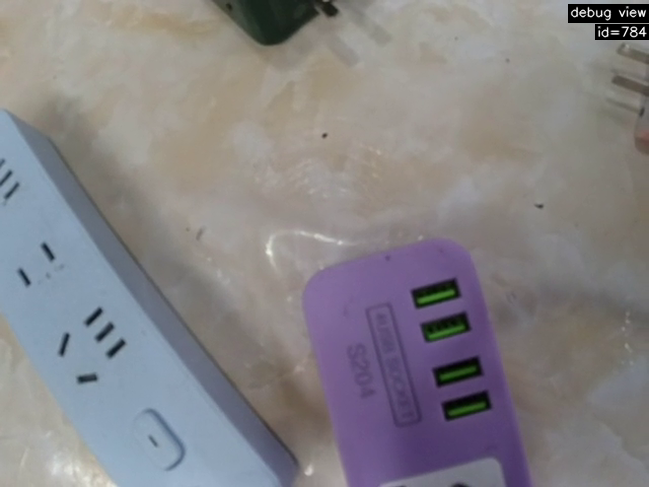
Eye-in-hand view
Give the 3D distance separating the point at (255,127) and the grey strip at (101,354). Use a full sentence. The Euclidean distance from the point at (255,127) to the grey strip at (101,354) measures 9.5 centimetres.
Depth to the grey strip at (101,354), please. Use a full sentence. In camera coordinates, the grey strip at (101,354) has a depth of 15.1 centimetres.
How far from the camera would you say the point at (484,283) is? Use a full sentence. The camera depth at the point at (484,283) is 16.5 centimetres.
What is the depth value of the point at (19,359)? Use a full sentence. The picture puts the point at (19,359) at a depth of 18.5 centimetres.
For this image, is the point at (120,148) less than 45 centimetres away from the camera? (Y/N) Y
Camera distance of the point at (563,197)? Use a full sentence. The point at (563,197) is at a depth of 16.6 centimetres.
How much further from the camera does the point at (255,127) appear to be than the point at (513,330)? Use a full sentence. Compared with the point at (513,330), the point at (255,127) is farther from the lens by 2.4 centimetres.
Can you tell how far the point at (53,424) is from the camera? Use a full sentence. Measured from the camera, the point at (53,424) is 17.9 centimetres away.
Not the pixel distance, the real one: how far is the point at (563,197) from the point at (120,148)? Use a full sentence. Going straight from the point at (563,197) to the point at (120,148) covers 16.4 centimetres.
